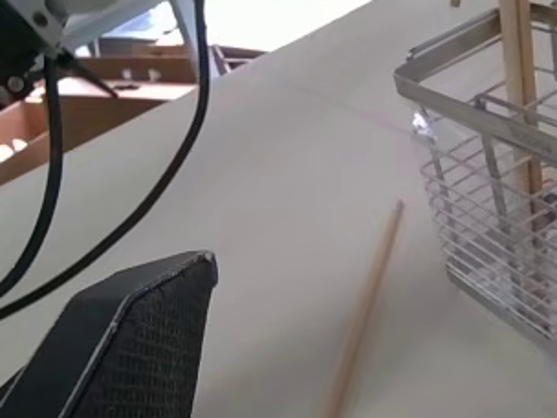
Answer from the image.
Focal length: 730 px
1. At what distance from the camera does the point at x=17, y=11 appear, in mm? Answer in a sentence.
Looking through the camera, the point at x=17, y=11 is about 276 mm away.
2. Depth to the point at x=149, y=296, please. In mm, please. Answer in a sentence.
From the lens, the point at x=149, y=296 is about 80 mm away.
3. Range to the point at x=83, y=402, in mm? Answer in a sentence.
Measured from the camera, the point at x=83, y=402 is 65 mm away.
4. What's nearer the camera in this picture, the point at x=523, y=268 or the point at x=327, y=362? Answer in a sentence.
Between the point at x=523, y=268 and the point at x=327, y=362, the one closer to the camera is the point at x=523, y=268.
